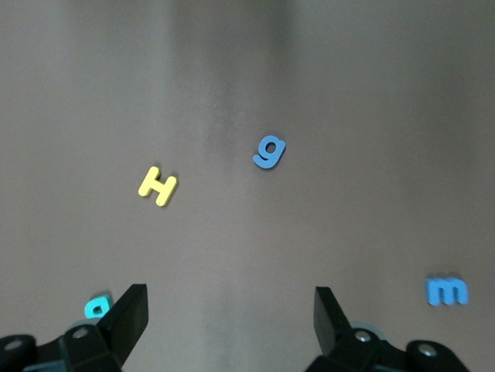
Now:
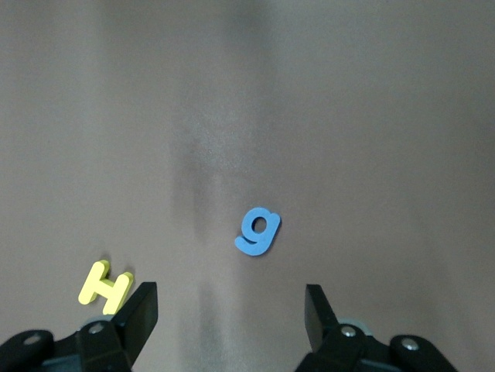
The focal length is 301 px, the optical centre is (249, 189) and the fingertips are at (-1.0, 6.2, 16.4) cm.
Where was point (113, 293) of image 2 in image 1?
[164, 189]
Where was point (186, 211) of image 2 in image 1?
[218, 135]
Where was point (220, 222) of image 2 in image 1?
[243, 145]
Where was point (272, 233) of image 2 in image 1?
[279, 153]
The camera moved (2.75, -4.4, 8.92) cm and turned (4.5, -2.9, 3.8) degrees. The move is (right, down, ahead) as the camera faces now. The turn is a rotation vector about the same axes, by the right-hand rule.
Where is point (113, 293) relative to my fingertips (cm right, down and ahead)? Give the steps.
Same point in image 1: (164, 189)
Lens distortion: small
Corrected for the turn = (164, 189) rotated by (-4.5, 2.9, -3.8) degrees = (181, 218)
Disparity in y = 218 - 293 = -75 px
Pixels from centre = 218 - 189 = 29 px
Depth = (focal length × move down - pixels from centre × move ahead) / disparity = (301 × (-4.4) - 29 × 8.92) / (-75) = (-1324.4 - 258.68) / (-75) = -1583.08 / (-75) = 21.1 cm
Right of the camera ≈ -9.7 cm
Down from the camera ≈ 7.4 cm
Offset = (right, down, depth) - fingertips = (-9.7, 7.4, 21.1) - (-1.0, 6.2, 16.4) = (-8.7, 1.2, 4.7) cm
Between the fingers? no
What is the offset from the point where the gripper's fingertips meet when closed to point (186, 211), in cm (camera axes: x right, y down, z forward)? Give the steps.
Same point in image 1: (218, 135)
Lens distortion: small
Corrected for the turn = (218, 135) rotated by (-4.5, 2.9, -3.8) degrees = (231, 161)
Disparity in y = 161 - 211 = -50 px
Pixels from centre = 161 - 189 = -28 px
Depth = (focal length × move down - pixels from centre × move ahead) / disparity = (301 × (-4.4) - (-28) × 8.92) / (-50) = (-1324.4 - (-249.76)) / (-50) = -1074.64 / (-50) = 21.5 cm
Right of the camera = (x - centre x) × depth / focal length = (186 - 249) × 21.5 / 301 = -4.5 cm
Down from the camera = (y - centre y) × depth / focal length = (211 - 189) × 21.5 / 301 = 1.6 cm
Offset = (right, down, depth) - fingertips = (-4.5, 1.6, 21.5) - (-1.0, 6.2, 16.4) = (-3.5, -4.6, 5.1) cm
Between the fingers? no
